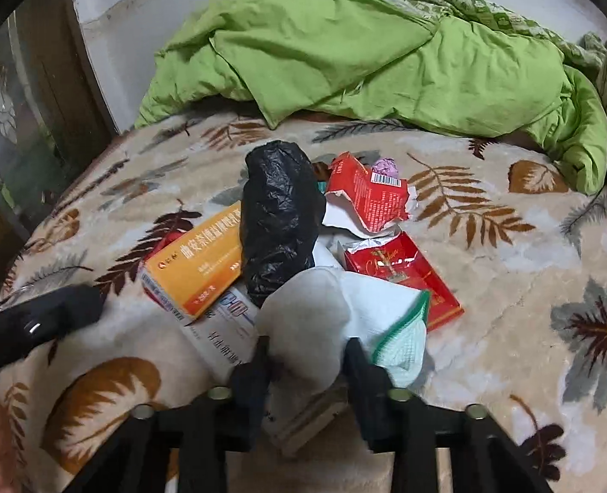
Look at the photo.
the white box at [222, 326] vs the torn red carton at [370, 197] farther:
The torn red carton.
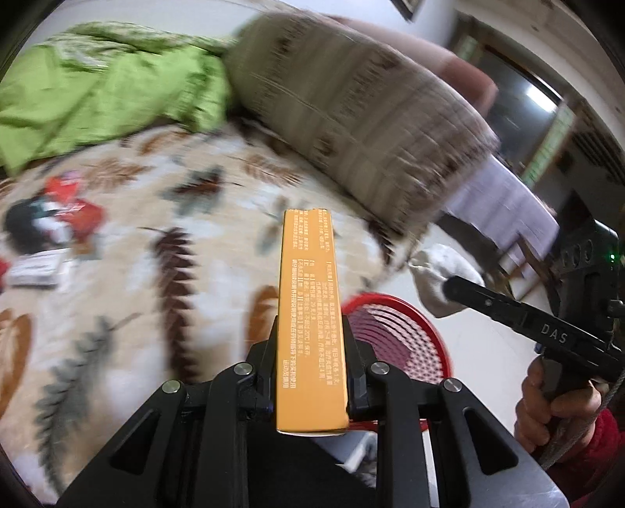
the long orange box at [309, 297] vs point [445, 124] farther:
Point [445, 124].
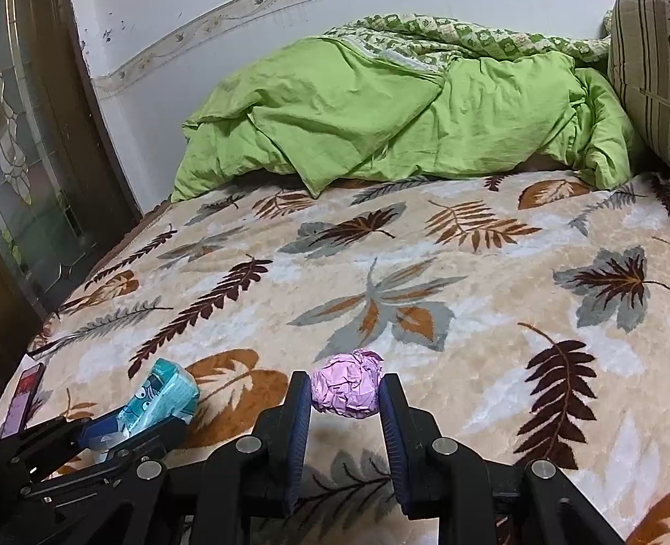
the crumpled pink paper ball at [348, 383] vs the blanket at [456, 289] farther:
The blanket.
